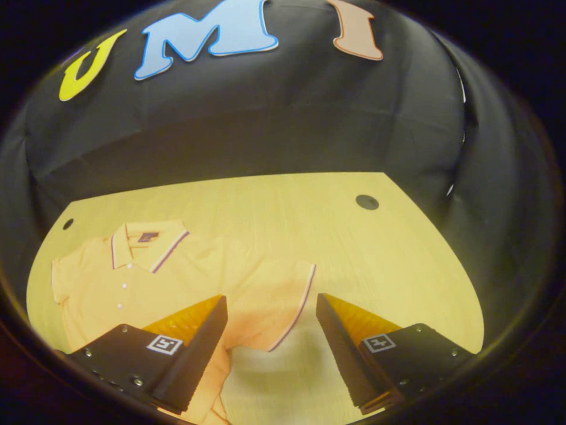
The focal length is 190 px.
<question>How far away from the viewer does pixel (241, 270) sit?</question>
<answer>268 mm</answer>
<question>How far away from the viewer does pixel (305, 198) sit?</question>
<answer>413 mm</answer>
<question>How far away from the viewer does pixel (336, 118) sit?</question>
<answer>405 mm</answer>
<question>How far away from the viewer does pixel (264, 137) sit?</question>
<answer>421 mm</answer>
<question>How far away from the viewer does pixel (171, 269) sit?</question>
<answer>253 mm</answer>
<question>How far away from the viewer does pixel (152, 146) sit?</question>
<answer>374 mm</answer>
